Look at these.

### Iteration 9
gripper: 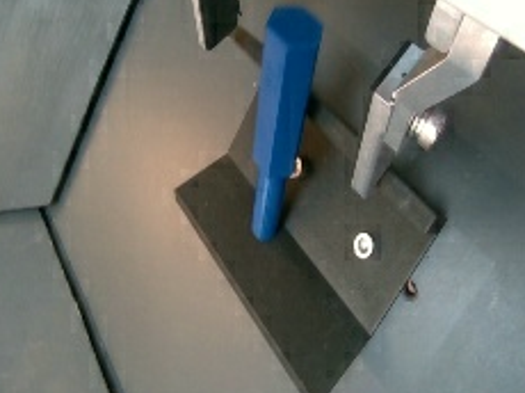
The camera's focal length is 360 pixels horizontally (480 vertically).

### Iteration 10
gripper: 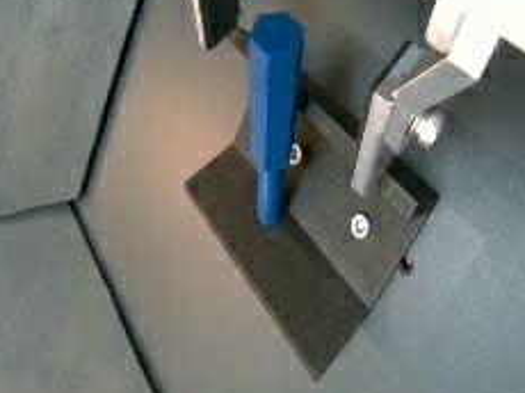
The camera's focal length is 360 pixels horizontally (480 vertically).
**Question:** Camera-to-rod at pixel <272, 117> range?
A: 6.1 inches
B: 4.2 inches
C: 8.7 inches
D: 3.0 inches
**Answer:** A

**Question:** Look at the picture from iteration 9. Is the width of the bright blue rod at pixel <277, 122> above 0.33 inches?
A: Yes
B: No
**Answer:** A

